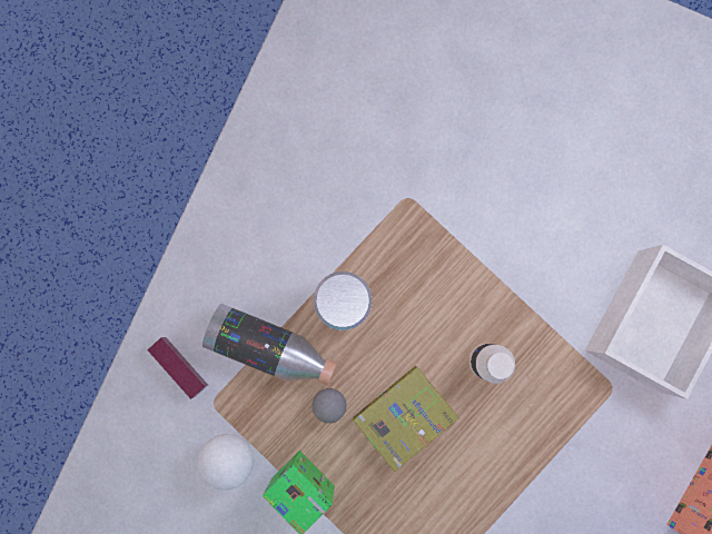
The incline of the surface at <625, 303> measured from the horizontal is 89°.
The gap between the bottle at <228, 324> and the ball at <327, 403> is 0.5 cm.
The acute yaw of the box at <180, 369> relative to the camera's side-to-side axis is 48°.
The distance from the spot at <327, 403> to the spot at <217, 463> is 14.6 cm.
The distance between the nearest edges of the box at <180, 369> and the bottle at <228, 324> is 3.2 cm.
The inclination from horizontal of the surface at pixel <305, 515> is 0°.
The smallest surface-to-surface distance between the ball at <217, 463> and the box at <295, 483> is 2.5 cm.
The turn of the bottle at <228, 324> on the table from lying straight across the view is 22°.
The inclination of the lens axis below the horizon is 86°.
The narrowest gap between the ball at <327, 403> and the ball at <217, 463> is 8.7 cm.
